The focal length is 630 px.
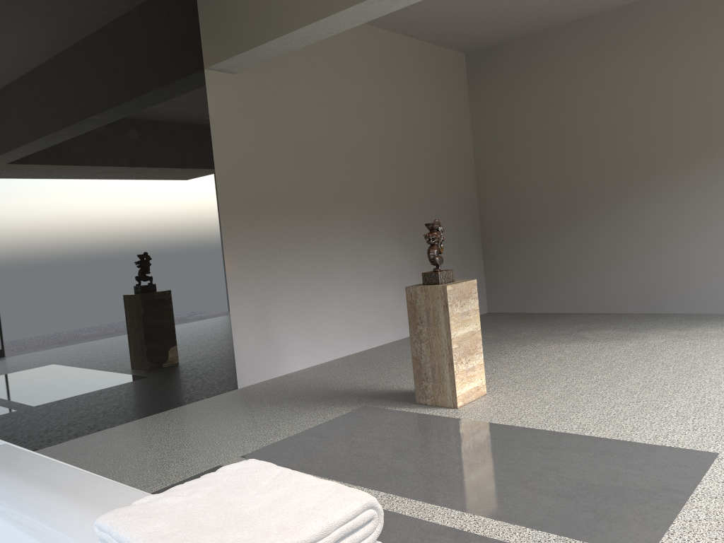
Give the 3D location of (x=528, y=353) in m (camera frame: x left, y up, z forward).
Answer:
(-1.28, -0.68, 4.81)

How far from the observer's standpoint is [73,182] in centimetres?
373

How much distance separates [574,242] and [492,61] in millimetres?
2215

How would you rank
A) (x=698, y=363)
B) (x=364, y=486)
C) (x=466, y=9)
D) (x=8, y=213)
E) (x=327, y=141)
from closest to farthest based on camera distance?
(x=364, y=486) → (x=8, y=213) → (x=698, y=363) → (x=327, y=141) → (x=466, y=9)

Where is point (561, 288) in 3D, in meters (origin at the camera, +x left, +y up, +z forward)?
(-2.14, -0.25, 6.72)

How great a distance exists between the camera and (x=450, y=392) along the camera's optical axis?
354 centimetres

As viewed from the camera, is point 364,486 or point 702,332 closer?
point 364,486

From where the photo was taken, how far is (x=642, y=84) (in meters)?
6.01

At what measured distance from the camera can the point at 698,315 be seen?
18.9 feet

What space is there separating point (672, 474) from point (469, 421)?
1083 mm

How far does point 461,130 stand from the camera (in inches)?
278

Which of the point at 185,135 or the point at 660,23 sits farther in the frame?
the point at 660,23

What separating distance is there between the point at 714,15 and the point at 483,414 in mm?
4481

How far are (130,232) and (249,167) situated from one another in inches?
43.7

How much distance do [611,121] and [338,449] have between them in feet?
15.5

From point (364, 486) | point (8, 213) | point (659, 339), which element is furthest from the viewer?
point (659, 339)

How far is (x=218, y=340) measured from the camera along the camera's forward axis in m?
4.46

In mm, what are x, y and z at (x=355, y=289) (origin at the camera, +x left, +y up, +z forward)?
(54, -217, 5594)

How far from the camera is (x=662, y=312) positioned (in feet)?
20.0

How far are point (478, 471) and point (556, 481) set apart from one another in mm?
317

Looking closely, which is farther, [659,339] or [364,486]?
[659,339]

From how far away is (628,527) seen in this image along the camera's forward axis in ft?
6.59

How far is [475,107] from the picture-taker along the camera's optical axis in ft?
23.6
